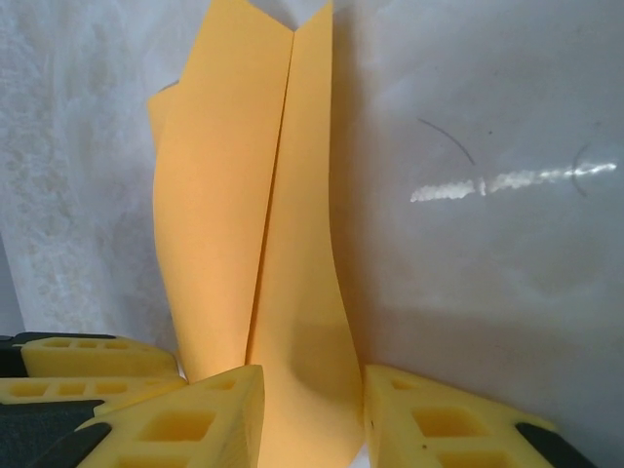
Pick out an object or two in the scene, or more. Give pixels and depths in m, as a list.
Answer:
- paper (259,224): 0.097 m

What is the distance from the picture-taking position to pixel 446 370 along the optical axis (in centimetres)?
7.8

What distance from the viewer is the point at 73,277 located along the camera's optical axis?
0.263 meters

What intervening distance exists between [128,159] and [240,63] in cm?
9.5

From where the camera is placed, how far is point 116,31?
0.149 metres

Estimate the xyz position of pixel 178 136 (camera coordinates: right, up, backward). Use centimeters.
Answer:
(-3.7, 2.8, -10.6)

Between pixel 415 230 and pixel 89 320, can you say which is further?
pixel 89 320

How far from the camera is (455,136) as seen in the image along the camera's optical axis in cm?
6.8

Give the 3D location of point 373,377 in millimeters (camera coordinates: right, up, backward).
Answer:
(13, -30, -82)

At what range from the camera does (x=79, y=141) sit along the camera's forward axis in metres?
0.201

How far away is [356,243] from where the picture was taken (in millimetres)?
88

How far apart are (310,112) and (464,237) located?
0.137ft

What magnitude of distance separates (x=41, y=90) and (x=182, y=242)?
19.5 cm

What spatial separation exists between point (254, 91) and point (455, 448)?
83 mm

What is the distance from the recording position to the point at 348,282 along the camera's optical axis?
9.2 centimetres

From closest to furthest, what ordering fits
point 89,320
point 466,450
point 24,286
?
point 466,450 → point 89,320 → point 24,286

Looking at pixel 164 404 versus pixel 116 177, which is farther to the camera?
pixel 116 177

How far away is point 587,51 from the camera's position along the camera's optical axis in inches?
2.10
